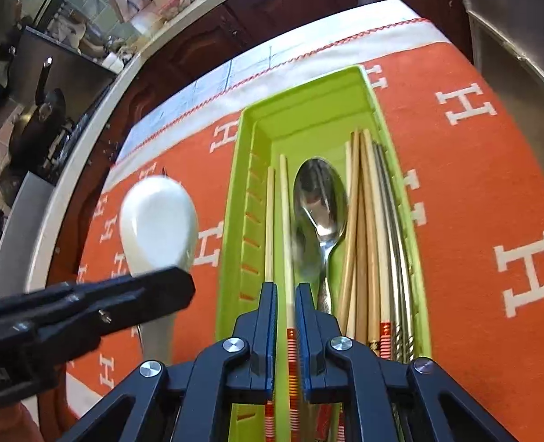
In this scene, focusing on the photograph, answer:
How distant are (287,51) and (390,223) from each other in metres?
0.34

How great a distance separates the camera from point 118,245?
1.190 feet

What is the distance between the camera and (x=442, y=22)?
581 mm

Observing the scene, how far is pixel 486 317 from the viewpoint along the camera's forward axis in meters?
0.11

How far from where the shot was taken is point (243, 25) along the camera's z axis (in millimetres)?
699

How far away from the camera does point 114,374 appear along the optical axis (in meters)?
0.26

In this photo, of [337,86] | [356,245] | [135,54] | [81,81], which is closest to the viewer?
[356,245]

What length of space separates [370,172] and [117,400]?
0.642 ft

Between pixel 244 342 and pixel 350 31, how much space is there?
405 millimetres

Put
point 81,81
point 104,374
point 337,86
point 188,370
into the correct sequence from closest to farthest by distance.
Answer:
point 188,370
point 337,86
point 104,374
point 81,81

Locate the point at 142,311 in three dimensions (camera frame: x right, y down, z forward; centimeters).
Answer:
(-4.9, 3.4, 8.9)

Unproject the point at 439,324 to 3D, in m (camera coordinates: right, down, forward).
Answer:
(0.098, 0.061, 0.126)

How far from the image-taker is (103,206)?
1.556 feet

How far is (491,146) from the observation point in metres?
0.15

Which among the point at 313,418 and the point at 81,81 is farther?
the point at 81,81

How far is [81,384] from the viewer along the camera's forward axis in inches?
11.55

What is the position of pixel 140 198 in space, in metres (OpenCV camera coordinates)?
(-0.062, -0.011, 0.115)

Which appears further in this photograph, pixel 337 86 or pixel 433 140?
pixel 337 86

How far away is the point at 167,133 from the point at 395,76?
1.220 ft

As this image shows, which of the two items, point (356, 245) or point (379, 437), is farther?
point (356, 245)

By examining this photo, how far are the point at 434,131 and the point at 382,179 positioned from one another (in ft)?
0.22

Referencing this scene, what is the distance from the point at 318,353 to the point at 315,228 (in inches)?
4.43

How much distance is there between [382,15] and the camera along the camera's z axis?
29.3 centimetres
